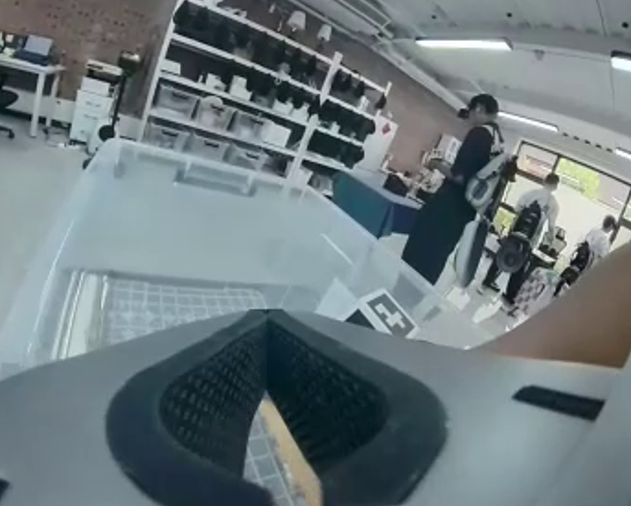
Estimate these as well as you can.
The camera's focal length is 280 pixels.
- distance from the surface at [236, 142] to the surface at [350, 199]? (Unit: m) Digits only.
= 1.74
- Answer this for the image: the surface at [223, 271] closer to the camera than the surface at [74, 159]? True or false?
= True
- For this image, determine the depth of the surface at [367, 94]. (Unit: m) Digits only.
= 3.49
